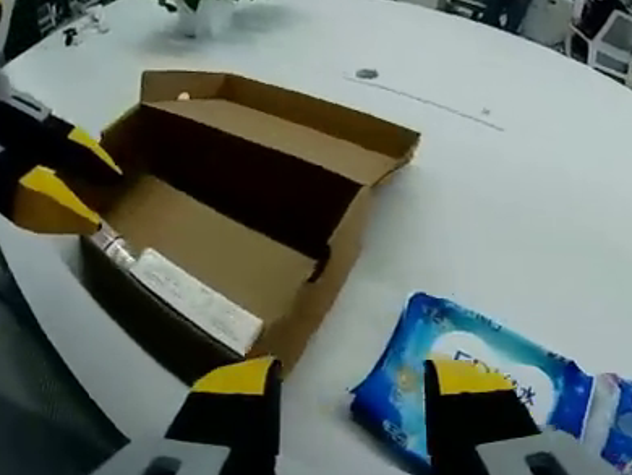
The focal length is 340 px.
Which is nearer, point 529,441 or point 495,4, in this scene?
point 529,441

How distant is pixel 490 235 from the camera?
1.073 ft

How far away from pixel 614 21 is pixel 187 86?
252.7cm

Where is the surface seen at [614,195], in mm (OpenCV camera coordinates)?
(439, -54, 359)

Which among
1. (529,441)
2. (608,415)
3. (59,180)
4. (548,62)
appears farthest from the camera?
(548,62)

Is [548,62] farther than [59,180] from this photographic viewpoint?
Yes

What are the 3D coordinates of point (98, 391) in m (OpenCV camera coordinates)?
(-0.197, 0.140, 0.237)

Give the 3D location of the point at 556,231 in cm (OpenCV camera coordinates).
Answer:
(27.9, -0.3, 32.7)

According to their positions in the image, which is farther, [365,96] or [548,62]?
[548,62]

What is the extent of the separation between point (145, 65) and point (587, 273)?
34.20 inches

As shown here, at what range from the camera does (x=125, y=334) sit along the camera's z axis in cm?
27.2

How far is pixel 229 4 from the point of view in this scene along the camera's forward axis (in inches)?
26.52

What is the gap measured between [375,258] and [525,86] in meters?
0.53

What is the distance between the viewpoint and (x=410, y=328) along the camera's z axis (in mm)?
235

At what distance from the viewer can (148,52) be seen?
673mm

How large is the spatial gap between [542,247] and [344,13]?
0.79 m

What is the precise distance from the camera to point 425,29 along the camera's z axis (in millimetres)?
706

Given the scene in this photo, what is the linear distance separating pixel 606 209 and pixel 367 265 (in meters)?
0.35

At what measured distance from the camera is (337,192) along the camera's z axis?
0.27 metres

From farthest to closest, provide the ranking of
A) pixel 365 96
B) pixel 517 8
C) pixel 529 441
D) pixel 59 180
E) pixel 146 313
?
1. pixel 517 8
2. pixel 365 96
3. pixel 146 313
4. pixel 59 180
5. pixel 529 441

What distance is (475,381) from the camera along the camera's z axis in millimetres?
77

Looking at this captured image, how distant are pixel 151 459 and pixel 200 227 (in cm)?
30.2

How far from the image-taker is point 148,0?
3.673 feet
